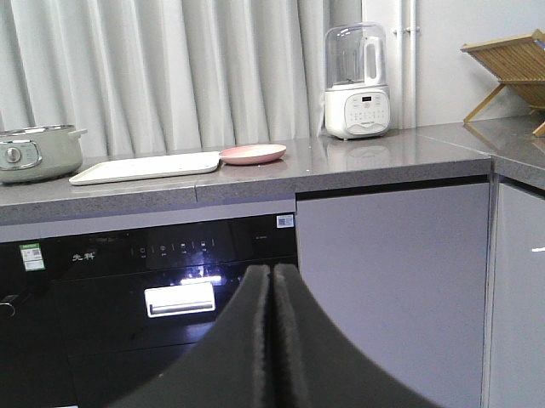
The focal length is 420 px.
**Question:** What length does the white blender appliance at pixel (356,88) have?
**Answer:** 360 millimetres, roughly.

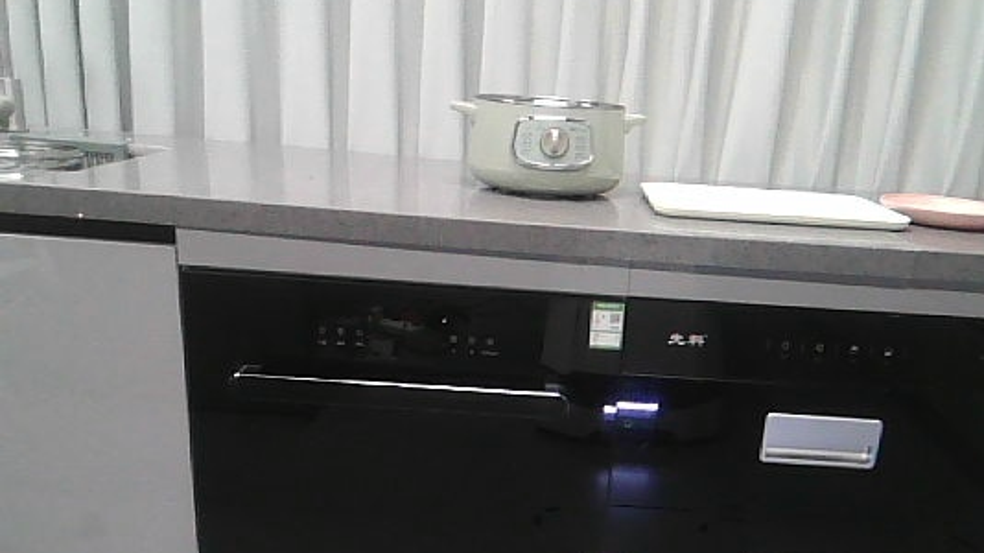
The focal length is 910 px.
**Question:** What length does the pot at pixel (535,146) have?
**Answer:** 234 millimetres, roughly.

